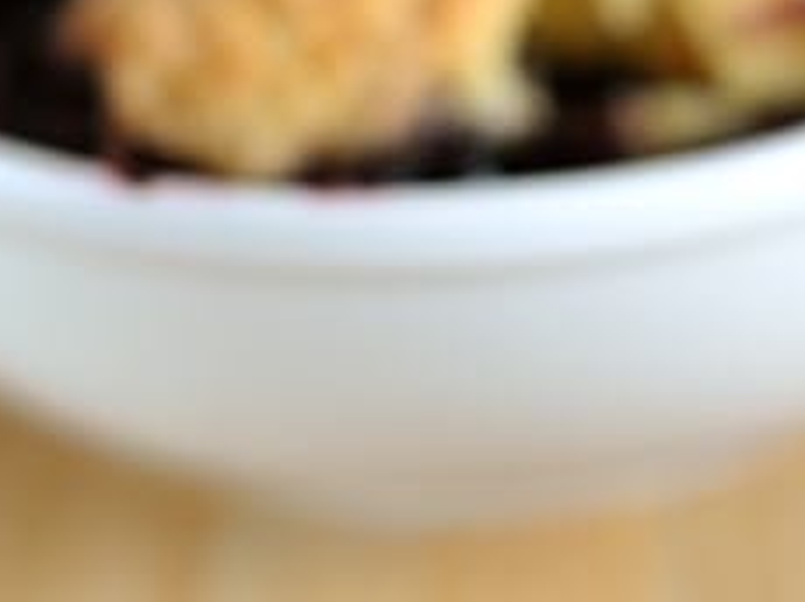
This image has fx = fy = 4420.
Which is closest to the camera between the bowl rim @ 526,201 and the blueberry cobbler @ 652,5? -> Comparing the bowl rim @ 526,201 with the blueberry cobbler @ 652,5, the nearer to the camera is the bowl rim.
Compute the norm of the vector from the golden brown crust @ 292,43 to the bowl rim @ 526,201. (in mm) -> The bowl rim @ 526,201 lies at a distance from the golden brown crust @ 292,43 of about 44 millimeters.
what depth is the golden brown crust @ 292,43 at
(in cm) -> From where the picture was taken, the golden brown crust @ 292,43 is about 35.2 centimeters away.
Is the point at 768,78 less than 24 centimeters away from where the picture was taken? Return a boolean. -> false
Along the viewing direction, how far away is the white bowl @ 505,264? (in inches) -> The white bowl @ 505,264 has a depth from the camera of 12.4 inches.
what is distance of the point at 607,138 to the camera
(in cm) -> From where the picture was taken, the point at 607,138 is about 35.8 centimeters away.
